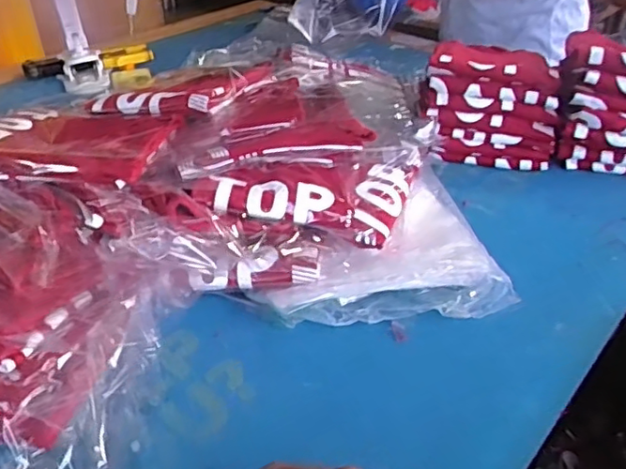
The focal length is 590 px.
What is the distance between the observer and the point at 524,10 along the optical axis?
1209mm

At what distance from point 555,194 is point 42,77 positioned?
99.6 centimetres

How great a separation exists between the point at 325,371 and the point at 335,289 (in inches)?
3.64

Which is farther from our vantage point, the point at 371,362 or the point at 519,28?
the point at 519,28

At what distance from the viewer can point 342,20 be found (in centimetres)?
120.0

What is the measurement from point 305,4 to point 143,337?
0.927 meters

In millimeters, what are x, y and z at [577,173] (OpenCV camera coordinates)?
(388, -90, 866)

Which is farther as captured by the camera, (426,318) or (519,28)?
(519,28)

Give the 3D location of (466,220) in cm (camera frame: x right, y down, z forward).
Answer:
(19.6, -1.8, 75.4)

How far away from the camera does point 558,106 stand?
81.4cm

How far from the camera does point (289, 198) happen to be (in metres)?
0.669

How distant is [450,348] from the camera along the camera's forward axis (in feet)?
1.929

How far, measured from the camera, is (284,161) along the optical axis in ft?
2.373

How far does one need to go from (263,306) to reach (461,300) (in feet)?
0.678

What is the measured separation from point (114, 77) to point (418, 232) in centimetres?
75.9

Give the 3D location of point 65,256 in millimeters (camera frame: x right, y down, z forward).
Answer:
(-226, 20, 534)

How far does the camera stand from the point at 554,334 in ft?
1.998

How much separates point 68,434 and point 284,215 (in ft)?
1.012

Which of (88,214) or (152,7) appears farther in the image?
(152,7)

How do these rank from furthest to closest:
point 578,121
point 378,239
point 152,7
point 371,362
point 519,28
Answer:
point 152,7 > point 519,28 > point 578,121 > point 378,239 > point 371,362

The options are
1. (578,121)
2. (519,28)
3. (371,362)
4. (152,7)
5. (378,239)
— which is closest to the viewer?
(371,362)

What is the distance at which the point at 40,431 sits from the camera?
47.4 cm

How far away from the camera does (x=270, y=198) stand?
2.210 feet
